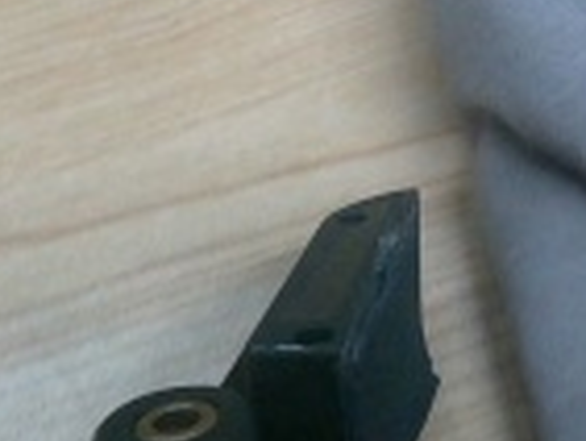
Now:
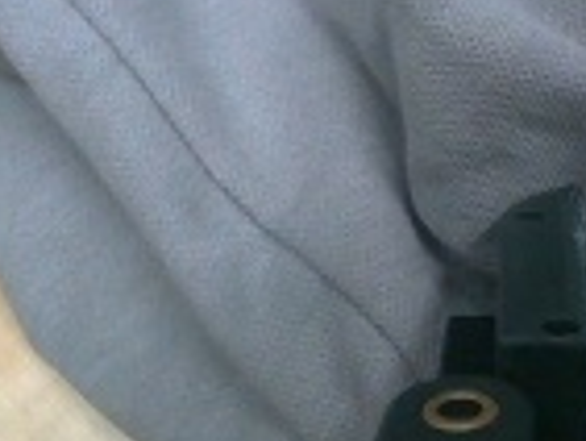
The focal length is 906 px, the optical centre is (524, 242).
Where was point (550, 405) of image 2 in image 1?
on the gripper
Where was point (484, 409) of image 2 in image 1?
on the gripper
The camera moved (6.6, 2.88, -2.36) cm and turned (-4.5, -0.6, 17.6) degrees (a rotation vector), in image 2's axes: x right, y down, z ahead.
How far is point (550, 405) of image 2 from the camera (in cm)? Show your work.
In image 1: it moves with the camera, so can't triangulate
Estimated depth ≈ 7.5 cm
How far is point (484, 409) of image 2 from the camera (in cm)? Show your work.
In image 1: it moves with the camera, so can't triangulate
Estimated depth ≈ 7.0 cm
